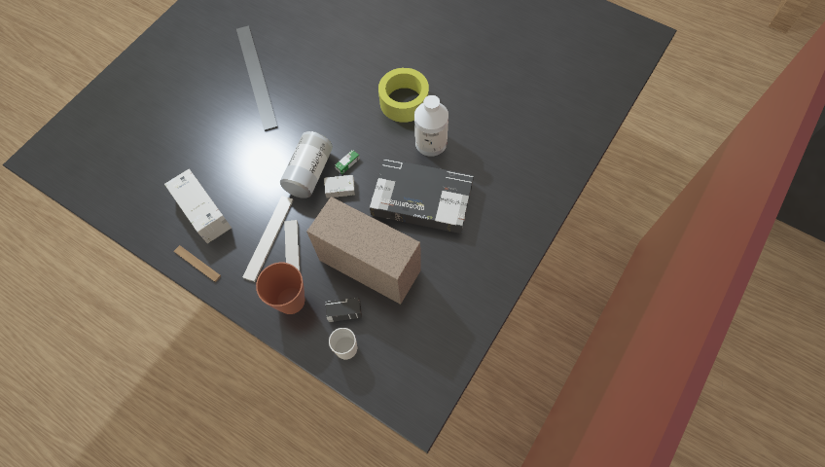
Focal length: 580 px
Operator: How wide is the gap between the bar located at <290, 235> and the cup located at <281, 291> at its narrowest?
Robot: 0.021 m
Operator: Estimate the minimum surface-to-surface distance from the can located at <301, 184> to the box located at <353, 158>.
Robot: 0.018 m
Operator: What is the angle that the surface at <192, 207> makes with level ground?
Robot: 0 deg
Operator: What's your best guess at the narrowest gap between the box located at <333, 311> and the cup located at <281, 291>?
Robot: 0.039 m
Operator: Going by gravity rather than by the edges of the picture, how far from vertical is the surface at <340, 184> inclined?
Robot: 90 deg
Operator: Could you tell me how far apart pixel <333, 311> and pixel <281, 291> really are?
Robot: 0.115 m
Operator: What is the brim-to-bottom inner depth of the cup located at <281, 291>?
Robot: 0.091 m
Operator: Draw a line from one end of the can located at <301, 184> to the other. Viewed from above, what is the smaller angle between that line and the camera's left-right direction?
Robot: 72 deg
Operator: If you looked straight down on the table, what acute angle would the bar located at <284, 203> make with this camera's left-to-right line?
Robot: 71 deg
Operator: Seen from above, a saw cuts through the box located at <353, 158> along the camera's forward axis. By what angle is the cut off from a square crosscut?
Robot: 47 deg
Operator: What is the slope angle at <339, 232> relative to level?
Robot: 0 deg
